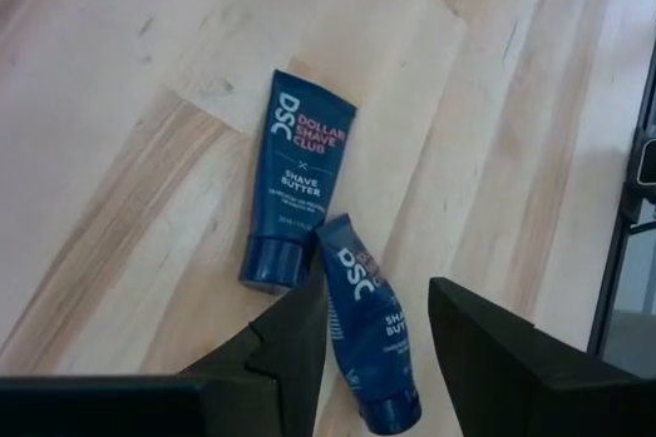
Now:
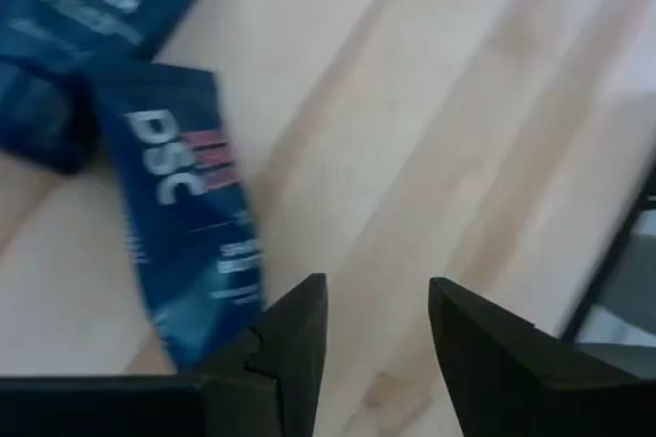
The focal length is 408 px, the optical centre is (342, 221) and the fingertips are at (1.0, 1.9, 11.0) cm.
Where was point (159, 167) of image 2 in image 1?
[354, 279]
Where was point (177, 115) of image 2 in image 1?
[351, 248]
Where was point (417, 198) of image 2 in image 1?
[472, 262]
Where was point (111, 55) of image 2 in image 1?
[316, 223]
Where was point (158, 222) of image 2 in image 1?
[350, 311]
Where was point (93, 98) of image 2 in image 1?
[321, 250]
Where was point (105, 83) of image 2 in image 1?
[323, 239]
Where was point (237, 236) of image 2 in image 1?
[393, 311]
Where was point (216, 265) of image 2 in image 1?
[385, 331]
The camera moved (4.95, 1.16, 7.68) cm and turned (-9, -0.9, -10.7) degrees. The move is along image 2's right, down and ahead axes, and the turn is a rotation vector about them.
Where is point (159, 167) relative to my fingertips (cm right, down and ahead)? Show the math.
Same point in image 1: (354, 279)
Lens distortion: small
Corrected for the turn = (354, 279) rotated by (9, 0.9, 10.7) degrees = (355, 217)
Shift in x = 355 - 159 = 196 px
Pixels from centre = 355 - 342 = 13 px
Depth = (focal length * move right - pixels from centre * move ahead) / shift = (408 * 4.95 - 13 * 7.68) / 196 = (2019.6 - 99.84) / 196 = 1919.76 / 196 = 9.8 cm
Right of the camera = (x - centre x) * depth / focal length = (159 - 342) * 9.8 / 408 = -4.4 cm
Down from the camera = (y - centre y) * depth / focal length = (167 - 221) * 9.8 / 408 = -1.3 cm
Offset = (right, down, depth) - fingertips = (-4.4, -1.3, 9.8) - (1.0, 1.9, 11.0) = (-5.4, -3.2, -1.2) cm
Between the fingers? no
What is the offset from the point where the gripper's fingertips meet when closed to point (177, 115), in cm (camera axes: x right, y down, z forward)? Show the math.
Same point in image 1: (351, 248)
Lens distortion: small
Corrected for the turn = (351, 248) rotated by (9, 0.9, 10.7) degrees = (358, 186)
Shift in x = 358 - 177 = 181 px
Pixels from centre = 358 - 342 = 16 px
Depth = (focal length * move right - pixels from centre * move ahead) / shift = (408 * 4.95 - 16 * 7.68) / 181 = (2019.6 - 122.88) / 181 = 1896.72 / 181 = 10.5 cm
Right of the camera = (x - centre x) * depth / focal length = (177 - 342) * 10.5 / 408 = -4.2 cm
Down from the camera = (y - centre y) * depth / focal length = (115 - 221) * 10.5 / 408 = -2.7 cm
Offset = (right, down, depth) - fingertips = (-4.2, -2.7, 10.5) - (1.0, 1.9, 11.0) = (-5.2, -4.6, -0.5) cm
Between the fingers? no
